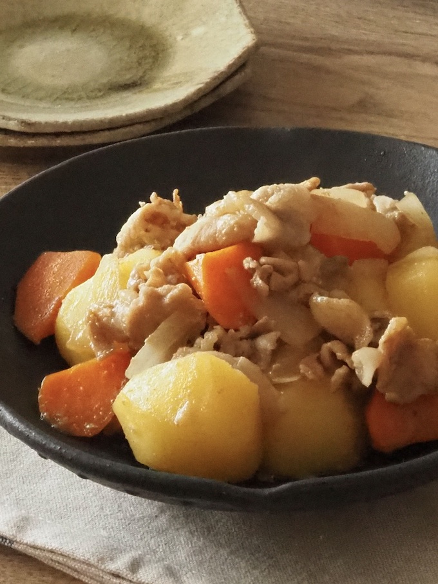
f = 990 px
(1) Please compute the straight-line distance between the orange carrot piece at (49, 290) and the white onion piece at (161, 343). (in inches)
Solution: 2.7 inches.
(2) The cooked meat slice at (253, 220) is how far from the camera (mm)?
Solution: 329 millimeters.
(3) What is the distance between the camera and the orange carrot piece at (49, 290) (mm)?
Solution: 368 millimeters.
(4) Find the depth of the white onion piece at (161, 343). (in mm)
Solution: 320 millimeters.
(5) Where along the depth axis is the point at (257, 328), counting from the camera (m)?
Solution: 0.320 meters.
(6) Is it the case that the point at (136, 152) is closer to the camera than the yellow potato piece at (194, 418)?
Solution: No.
